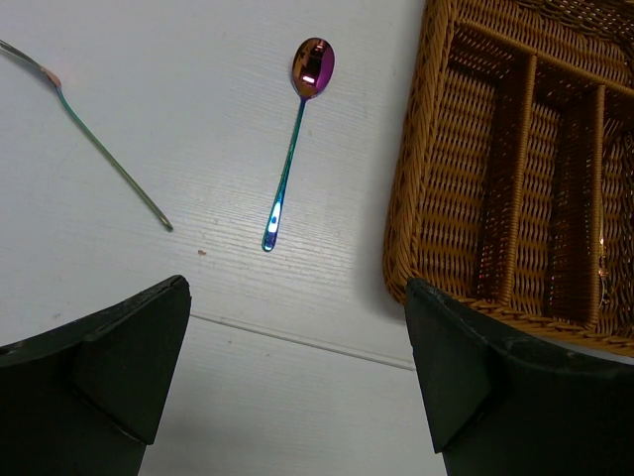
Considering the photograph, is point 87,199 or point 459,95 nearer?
point 87,199

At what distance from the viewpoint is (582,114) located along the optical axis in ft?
1.354

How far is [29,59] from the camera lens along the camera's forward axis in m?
0.329

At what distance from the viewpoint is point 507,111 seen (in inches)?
15.70

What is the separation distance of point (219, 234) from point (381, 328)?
171 mm

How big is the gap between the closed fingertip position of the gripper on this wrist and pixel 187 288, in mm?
42

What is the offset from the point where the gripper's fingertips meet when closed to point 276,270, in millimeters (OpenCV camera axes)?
(-24, 9, 199)

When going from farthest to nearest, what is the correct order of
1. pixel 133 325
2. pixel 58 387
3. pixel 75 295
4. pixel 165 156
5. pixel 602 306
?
pixel 602 306
pixel 165 156
pixel 75 295
pixel 133 325
pixel 58 387

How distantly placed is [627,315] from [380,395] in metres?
0.283

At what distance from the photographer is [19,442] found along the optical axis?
66 mm

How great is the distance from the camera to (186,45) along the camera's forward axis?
0.365 metres

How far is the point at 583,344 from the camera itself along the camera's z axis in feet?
1.102

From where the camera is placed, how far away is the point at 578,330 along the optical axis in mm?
339

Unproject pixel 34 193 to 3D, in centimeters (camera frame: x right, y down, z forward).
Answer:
(-22.6, -3.9, 31.5)

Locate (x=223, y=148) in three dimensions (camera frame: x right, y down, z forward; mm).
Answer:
(-79, -86, 356)

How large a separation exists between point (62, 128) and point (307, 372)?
296 millimetres

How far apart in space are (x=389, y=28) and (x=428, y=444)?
1.387ft

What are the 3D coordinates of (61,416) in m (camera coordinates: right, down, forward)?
(-0.048, 0.034, 0.074)

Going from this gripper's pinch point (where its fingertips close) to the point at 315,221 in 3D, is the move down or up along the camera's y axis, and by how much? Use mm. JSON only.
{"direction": "up", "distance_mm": 36}

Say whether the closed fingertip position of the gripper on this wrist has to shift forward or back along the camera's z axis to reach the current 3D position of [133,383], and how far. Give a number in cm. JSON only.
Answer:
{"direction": "back", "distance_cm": 4.6}

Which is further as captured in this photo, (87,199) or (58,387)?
(87,199)

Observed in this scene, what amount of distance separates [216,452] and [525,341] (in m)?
0.298

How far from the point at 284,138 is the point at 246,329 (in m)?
0.180

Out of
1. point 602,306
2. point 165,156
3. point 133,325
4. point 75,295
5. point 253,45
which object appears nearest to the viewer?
point 133,325

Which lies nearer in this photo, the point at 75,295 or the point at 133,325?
the point at 133,325

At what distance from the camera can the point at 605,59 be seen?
1.535 feet

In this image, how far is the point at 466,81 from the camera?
419mm
